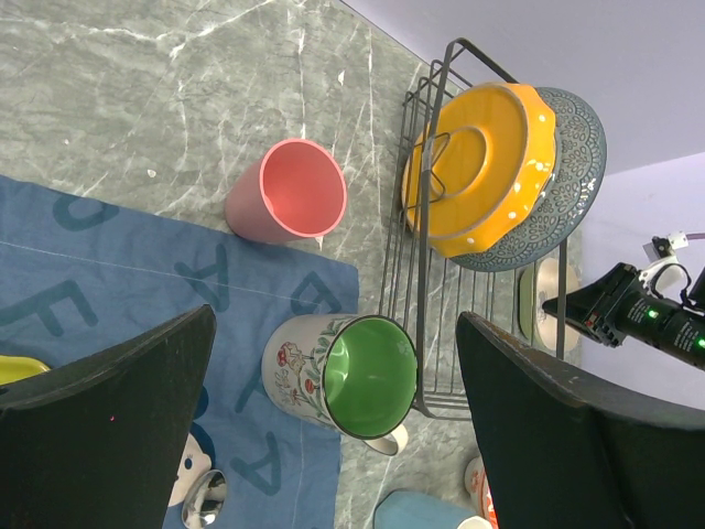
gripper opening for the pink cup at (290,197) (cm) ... 7.3
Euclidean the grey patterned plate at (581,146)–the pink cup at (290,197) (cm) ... 27.9
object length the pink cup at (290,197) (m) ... 0.106
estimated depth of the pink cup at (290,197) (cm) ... 40.3
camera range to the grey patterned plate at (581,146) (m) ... 0.406
